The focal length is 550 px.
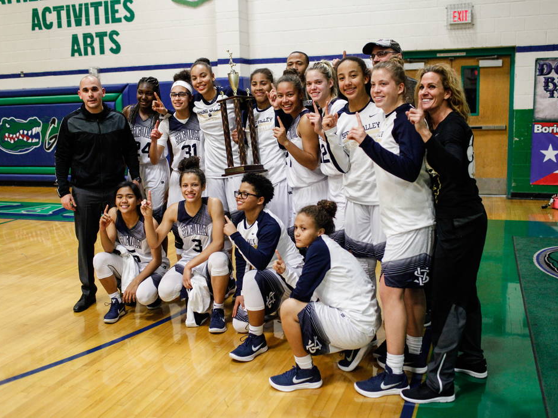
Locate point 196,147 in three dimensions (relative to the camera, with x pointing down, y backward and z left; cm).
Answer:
(-54, -491, 73)

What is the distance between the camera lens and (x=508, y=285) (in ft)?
16.0

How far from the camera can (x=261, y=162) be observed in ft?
14.8

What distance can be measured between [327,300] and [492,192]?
6.73m

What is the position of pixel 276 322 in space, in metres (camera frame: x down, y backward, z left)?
(0.89, -4.31, 0.02)

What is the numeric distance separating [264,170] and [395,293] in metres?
1.50

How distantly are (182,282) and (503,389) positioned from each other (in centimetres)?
245

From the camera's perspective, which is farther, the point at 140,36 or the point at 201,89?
the point at 140,36

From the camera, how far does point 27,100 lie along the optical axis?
36.9ft

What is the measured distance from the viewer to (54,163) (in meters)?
11.3

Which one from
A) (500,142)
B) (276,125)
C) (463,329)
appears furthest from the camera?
(500,142)

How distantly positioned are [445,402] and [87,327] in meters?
2.72

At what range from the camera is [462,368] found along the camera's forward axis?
332cm

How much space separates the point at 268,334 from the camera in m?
4.06

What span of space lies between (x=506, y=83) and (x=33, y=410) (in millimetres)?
8143

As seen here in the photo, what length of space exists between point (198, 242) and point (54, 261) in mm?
2569

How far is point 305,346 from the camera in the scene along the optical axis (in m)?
3.23

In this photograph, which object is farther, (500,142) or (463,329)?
(500,142)

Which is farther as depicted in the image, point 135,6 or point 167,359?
point 135,6

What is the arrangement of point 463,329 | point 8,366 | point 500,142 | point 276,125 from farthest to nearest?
point 500,142, point 276,125, point 8,366, point 463,329

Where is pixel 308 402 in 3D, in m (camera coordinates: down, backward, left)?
(1.07, -3.07, -0.16)

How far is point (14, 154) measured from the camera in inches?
455

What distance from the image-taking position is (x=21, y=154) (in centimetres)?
1148
